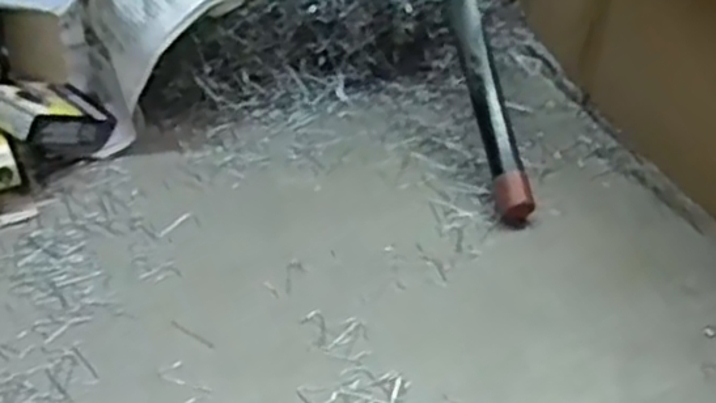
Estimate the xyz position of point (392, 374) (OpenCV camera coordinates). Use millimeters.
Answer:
(21, 105, 551)

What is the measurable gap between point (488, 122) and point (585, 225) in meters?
0.108

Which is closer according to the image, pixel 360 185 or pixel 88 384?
pixel 88 384

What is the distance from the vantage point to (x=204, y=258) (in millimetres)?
631

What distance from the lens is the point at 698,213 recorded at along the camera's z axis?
2.373 ft

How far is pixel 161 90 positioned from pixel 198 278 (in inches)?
8.67

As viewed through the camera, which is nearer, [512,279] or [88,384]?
[88,384]

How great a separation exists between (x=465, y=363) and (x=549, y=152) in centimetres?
27.6

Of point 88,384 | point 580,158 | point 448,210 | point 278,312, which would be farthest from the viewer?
point 580,158

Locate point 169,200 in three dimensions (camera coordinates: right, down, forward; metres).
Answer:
(-0.135, 0.001, 0.680)

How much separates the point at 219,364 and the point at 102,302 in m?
0.091

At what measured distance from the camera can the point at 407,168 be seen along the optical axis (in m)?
0.737

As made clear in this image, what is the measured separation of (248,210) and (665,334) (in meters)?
0.305

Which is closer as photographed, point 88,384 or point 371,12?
point 88,384

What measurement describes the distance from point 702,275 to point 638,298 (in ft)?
0.214

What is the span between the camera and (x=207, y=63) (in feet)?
2.543

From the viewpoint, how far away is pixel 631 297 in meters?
0.630

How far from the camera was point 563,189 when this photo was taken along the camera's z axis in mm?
731

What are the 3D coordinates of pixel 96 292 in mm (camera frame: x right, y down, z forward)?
(-166, 59, 597)

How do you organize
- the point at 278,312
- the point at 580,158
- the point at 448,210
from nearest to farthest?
the point at 278,312 → the point at 448,210 → the point at 580,158

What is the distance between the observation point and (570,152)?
2.550 ft

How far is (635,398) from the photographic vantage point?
0.557 m

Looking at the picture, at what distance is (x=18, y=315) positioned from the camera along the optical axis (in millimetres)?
575
